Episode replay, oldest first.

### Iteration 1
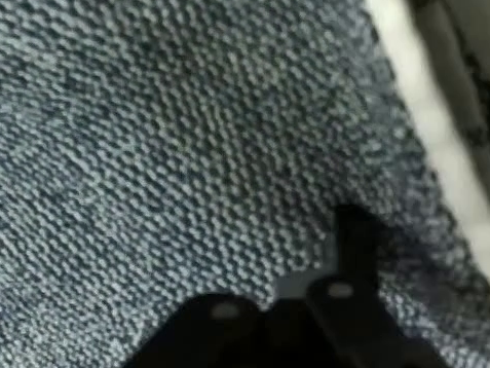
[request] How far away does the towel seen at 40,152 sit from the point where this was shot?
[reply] 0.198 m

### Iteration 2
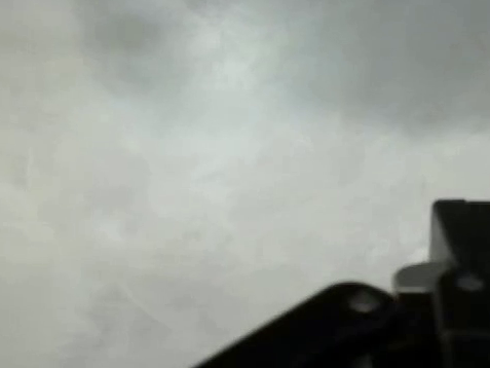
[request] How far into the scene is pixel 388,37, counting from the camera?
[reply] 0.267 m

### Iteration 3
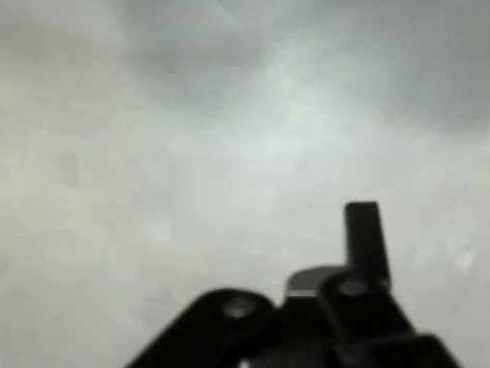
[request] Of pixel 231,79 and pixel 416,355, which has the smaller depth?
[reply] pixel 416,355
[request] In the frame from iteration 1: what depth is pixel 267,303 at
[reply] 0.186 m
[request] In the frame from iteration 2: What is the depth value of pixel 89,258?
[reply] 0.307 m
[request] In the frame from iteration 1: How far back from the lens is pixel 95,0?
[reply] 0.163 m
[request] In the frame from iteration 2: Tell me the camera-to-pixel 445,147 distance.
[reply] 0.295 m
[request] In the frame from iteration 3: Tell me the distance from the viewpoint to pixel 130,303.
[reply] 0.328 m
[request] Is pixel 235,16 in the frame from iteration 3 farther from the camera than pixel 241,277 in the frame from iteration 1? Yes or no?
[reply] yes
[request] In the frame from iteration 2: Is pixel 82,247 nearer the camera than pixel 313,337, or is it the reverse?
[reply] pixel 313,337
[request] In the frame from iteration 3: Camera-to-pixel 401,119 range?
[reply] 0.285 m
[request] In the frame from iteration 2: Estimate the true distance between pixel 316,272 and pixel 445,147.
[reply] 0.077 m
